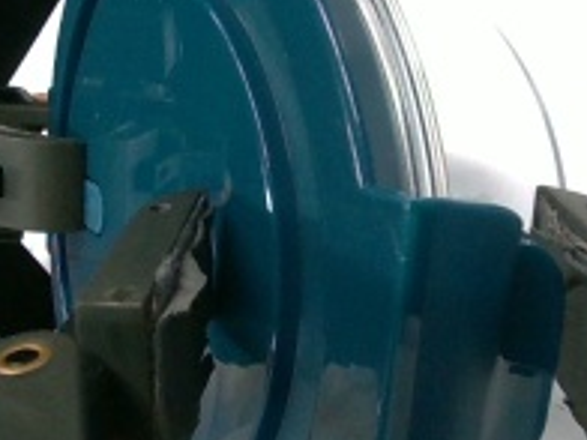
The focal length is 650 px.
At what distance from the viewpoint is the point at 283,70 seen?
0.089 meters

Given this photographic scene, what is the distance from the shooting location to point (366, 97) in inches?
3.11

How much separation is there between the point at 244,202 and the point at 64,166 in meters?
0.098

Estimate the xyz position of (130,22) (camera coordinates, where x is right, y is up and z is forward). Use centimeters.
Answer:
(-3.6, 4.4, 14.5)

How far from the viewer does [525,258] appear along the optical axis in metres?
0.080

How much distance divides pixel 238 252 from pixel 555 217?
46 millimetres

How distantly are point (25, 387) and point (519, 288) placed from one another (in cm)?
5.7

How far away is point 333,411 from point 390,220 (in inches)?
1.07

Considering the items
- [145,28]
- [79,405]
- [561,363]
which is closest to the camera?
[79,405]

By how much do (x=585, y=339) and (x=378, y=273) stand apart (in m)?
0.028

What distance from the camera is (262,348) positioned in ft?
0.308

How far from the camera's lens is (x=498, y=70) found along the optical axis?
200 millimetres

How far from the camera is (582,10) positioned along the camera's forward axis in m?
0.192

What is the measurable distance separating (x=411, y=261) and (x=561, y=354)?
0.029 meters

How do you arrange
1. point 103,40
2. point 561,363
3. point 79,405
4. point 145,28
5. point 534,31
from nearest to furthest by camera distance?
point 79,405, point 561,363, point 145,28, point 103,40, point 534,31

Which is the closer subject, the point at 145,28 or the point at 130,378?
the point at 130,378

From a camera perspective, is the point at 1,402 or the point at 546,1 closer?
the point at 1,402

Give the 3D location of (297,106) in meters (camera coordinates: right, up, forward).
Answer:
(0.001, 0.015, 0.086)

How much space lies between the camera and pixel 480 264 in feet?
0.240

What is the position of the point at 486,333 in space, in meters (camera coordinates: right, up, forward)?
(0.023, -0.013, 0.075)

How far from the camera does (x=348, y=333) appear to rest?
0.257 ft

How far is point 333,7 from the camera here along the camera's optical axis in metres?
0.082
